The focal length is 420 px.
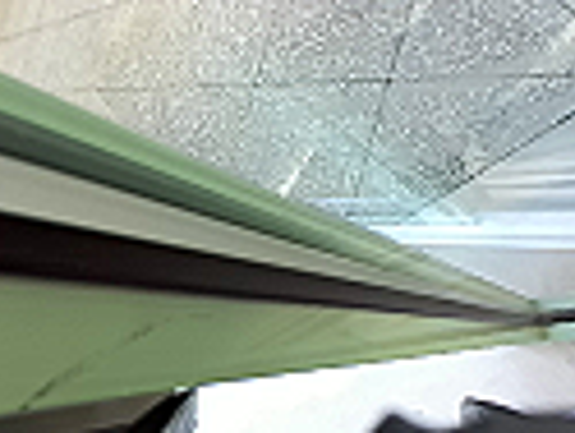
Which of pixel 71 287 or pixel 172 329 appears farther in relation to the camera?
pixel 172 329

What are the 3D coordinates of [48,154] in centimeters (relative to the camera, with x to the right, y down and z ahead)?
(-7.5, -2.0, 12.8)

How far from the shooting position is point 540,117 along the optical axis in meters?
0.906

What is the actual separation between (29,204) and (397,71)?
40.51 inches

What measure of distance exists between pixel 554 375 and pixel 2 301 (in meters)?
1.002

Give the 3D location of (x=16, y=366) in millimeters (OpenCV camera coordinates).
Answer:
(-73, 40, 109)

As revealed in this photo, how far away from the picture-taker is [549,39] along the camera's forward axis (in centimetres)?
91.4

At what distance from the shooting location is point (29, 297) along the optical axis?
0.113 meters

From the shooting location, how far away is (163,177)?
0.524ft

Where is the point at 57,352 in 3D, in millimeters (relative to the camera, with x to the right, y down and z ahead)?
(-66, 39, 118)

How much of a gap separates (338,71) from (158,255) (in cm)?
103.4

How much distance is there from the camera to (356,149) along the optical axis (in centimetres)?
104.6

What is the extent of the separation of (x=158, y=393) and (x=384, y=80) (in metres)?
1.012

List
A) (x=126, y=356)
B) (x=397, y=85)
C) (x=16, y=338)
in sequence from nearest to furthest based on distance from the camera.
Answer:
(x=16, y=338), (x=126, y=356), (x=397, y=85)

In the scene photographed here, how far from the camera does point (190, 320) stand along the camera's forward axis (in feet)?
0.499

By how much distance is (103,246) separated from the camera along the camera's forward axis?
12.6cm

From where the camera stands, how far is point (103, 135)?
0.476 feet

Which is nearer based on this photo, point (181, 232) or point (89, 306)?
point (89, 306)

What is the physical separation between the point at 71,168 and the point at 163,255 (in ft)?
0.136

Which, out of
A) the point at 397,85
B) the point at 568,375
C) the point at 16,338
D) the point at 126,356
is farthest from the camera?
the point at 397,85

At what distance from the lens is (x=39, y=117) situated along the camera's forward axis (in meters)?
0.129

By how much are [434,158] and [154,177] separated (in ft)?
3.015

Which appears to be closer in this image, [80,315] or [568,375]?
[80,315]
